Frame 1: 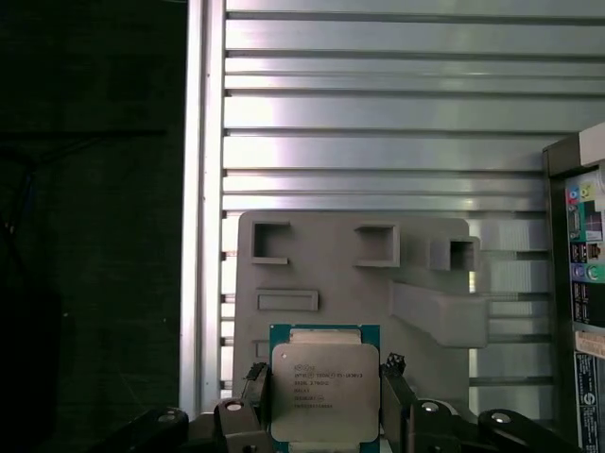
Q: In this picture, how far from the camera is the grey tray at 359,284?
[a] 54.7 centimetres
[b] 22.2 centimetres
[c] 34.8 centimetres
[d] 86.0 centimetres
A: c
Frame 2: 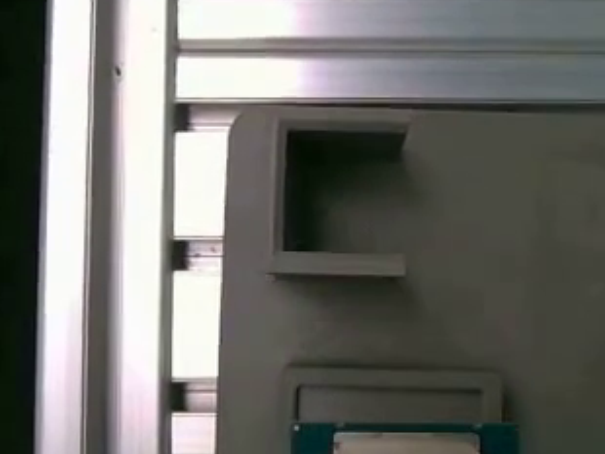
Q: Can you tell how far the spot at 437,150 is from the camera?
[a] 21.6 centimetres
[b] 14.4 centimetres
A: a
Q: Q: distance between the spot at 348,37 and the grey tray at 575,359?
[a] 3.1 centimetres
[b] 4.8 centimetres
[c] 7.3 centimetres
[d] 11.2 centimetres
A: d
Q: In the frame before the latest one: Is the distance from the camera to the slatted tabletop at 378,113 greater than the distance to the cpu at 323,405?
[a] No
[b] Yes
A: b
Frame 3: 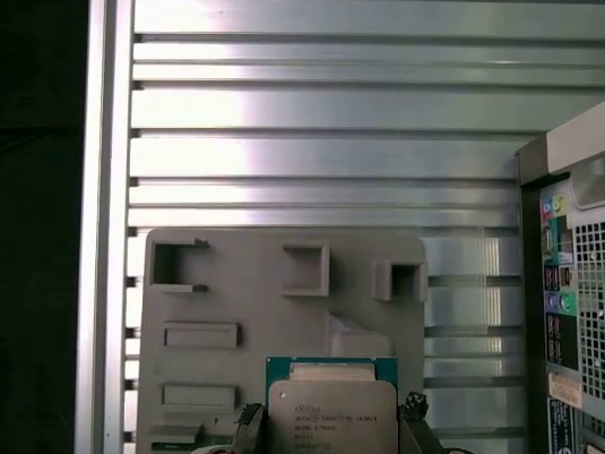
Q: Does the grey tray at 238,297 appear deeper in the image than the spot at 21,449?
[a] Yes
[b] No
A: b
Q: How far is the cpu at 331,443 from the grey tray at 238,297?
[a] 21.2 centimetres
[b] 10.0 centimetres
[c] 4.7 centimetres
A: a
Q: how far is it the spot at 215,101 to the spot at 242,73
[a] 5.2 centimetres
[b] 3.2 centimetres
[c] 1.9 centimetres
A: b
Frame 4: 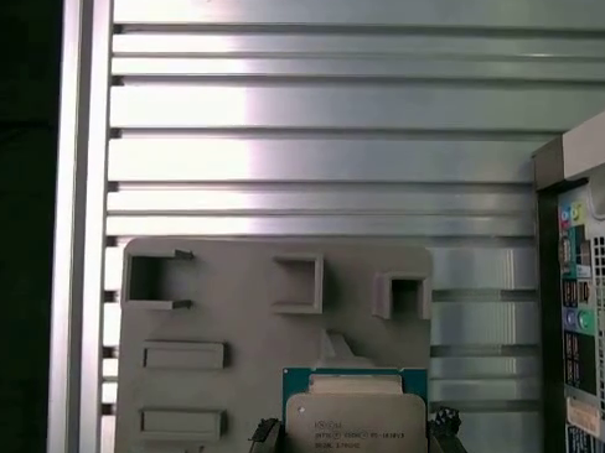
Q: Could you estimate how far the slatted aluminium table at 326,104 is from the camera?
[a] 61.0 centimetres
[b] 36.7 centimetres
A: b
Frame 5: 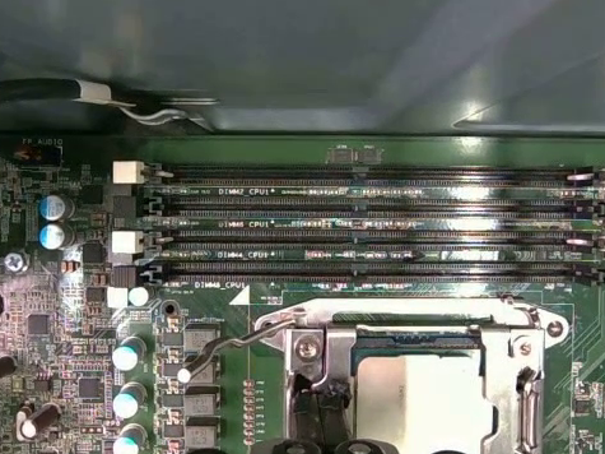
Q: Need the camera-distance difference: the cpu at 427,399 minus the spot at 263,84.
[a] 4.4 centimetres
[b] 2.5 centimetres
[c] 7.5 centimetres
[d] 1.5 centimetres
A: a
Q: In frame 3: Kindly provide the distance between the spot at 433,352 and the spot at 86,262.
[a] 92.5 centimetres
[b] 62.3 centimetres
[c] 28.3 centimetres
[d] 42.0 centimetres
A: c
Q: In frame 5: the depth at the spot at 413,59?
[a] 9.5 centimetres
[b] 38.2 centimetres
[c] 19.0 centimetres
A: a
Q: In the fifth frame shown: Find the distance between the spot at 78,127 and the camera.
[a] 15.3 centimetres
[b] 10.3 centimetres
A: a
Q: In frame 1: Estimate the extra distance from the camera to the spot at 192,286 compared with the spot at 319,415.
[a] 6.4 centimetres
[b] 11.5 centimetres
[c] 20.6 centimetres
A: c
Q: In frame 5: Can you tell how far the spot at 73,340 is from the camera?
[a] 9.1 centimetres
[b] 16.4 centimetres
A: b
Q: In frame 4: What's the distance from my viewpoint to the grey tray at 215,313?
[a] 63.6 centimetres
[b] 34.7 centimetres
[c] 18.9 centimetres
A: b
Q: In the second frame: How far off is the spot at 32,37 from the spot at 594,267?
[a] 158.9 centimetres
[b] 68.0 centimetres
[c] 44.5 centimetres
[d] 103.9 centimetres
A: d
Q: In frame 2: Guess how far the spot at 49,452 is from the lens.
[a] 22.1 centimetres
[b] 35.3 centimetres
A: a
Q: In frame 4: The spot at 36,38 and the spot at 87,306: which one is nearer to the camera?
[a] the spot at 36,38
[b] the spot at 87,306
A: b
